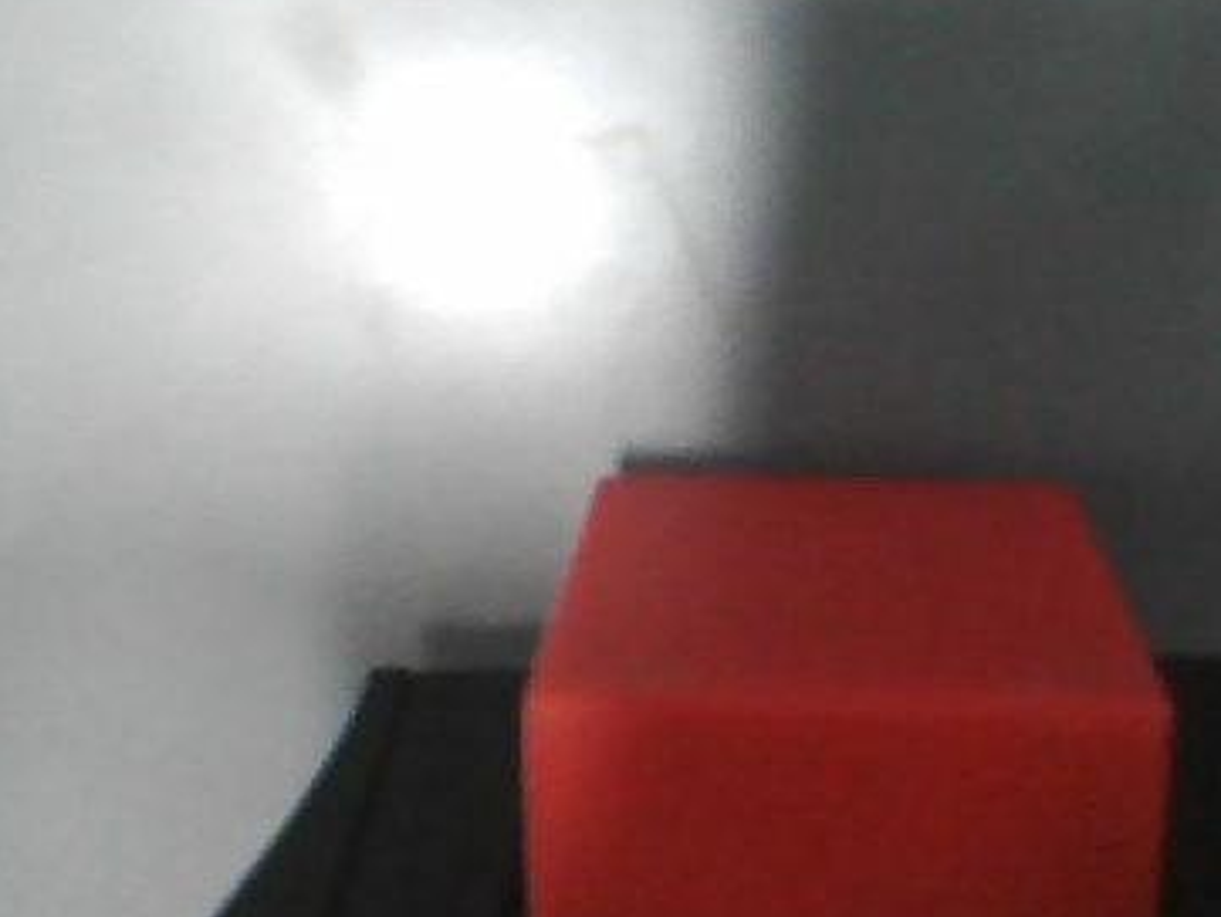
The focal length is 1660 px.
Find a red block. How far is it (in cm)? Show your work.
Position in the image: (850, 722)
Endpoints: (529, 837), (1158, 837)
Span in the image = 1158 - 529 = 629 px
Real span ~ 3.4 cm
Distance from the camera = focal length * real span / span in the image = 1660 * 3.4 / 629 = 9.0 cm
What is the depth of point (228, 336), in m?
0.137
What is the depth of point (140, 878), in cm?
14.9
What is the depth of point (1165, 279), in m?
0.132
